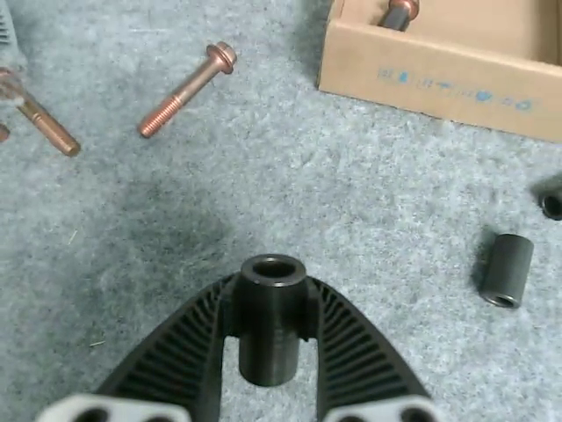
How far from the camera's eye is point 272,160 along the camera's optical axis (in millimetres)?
227

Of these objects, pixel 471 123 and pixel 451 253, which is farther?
pixel 471 123

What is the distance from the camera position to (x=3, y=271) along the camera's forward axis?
198mm

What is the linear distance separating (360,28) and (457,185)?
0.100 metres

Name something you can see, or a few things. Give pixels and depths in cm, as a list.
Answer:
- black sleeve (270, 321): 11.0 cm

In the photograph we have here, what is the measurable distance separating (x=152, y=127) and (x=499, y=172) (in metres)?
0.201

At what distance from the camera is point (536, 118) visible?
221 millimetres

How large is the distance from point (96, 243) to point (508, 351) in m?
0.212

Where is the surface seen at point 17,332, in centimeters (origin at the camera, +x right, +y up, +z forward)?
(-12.9, -5.7, 18.7)

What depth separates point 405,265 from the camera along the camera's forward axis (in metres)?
0.206

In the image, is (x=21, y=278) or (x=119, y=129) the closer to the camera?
(x=21, y=278)

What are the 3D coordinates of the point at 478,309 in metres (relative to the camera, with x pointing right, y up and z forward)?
(0.094, -0.049, 0.198)

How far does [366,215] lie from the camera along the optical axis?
0.707 ft

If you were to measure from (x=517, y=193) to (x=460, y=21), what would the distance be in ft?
0.425

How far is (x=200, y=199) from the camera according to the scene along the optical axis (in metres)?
0.216

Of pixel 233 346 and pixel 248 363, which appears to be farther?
pixel 233 346

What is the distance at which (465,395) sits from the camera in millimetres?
183

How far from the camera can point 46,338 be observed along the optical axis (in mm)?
187
